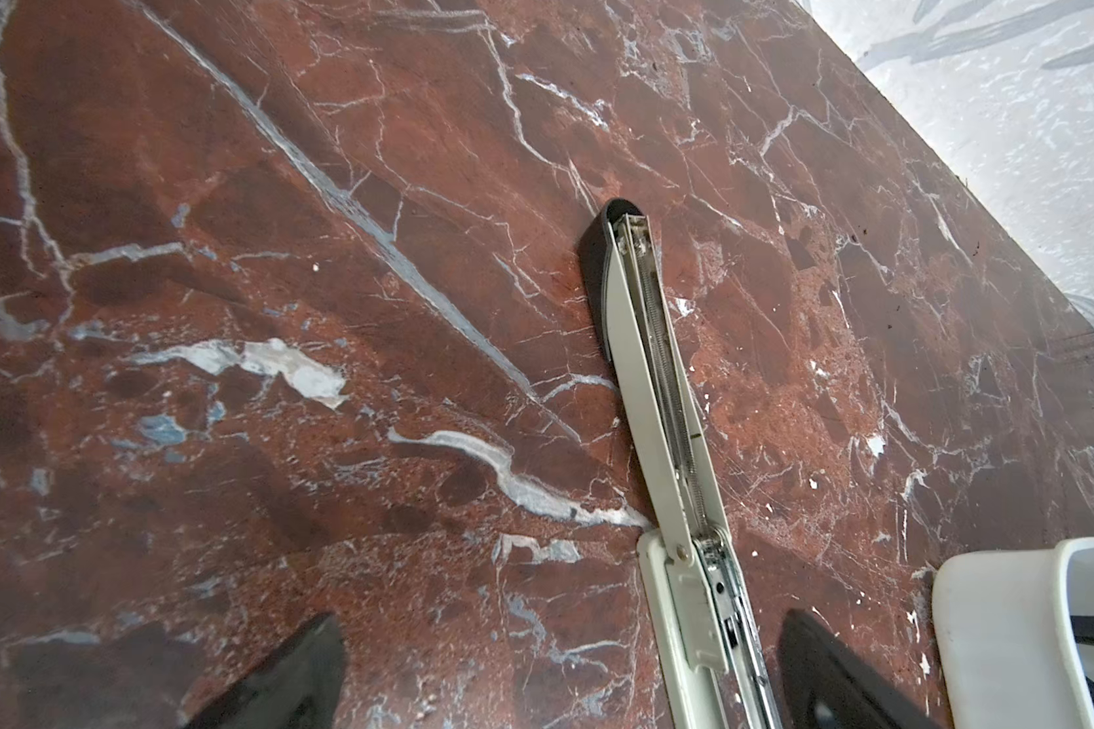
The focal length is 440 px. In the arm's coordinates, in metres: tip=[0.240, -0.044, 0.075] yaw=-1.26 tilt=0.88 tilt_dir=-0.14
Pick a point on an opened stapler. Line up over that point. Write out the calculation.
Opened stapler: pixel (653, 374)
Spot straight below the gripper: (461, 600)
Offset right in the image ≈ 0.071 m
Offset up in the image ≈ 0.079 m
Image right, in the arm's axes = (cos(yaw), sin(yaw)) = (cos(-1.26), sin(-1.26)) = (0.306, -0.952)
Image up, in the arm's axes = (-sin(yaw), cos(yaw)) = (0.952, 0.306)
Move = offset right × image right + offset up × image up = 0.071 × (0.306, -0.952) + 0.079 × (0.952, 0.306) = (0.097, -0.043) m
New position = tip + move = (0.240, -0.044) + (0.097, -0.043) = (0.337, -0.087) m
Distance to move = √(0.097² + (-0.043)²) = 0.106 m
Already lined up (within 0.02 m)? 0.106 ≥ 0.02, so no
